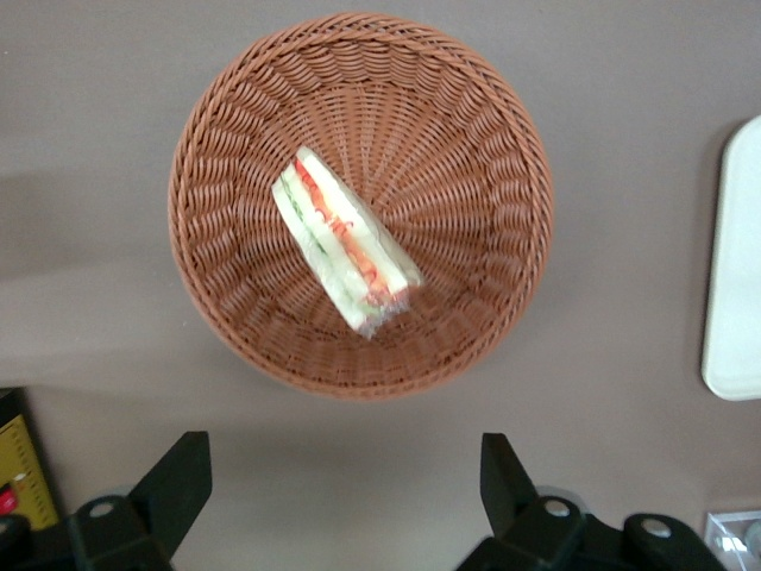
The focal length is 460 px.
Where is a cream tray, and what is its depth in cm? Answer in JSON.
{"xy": [737, 263], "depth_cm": 42.1}
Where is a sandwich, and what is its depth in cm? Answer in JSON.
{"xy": [346, 255], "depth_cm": 30.6}
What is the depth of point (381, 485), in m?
0.49
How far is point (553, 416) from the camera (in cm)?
46.8
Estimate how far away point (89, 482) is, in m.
0.48
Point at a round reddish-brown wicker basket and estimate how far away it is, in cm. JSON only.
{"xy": [500, 143], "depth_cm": 34.9}
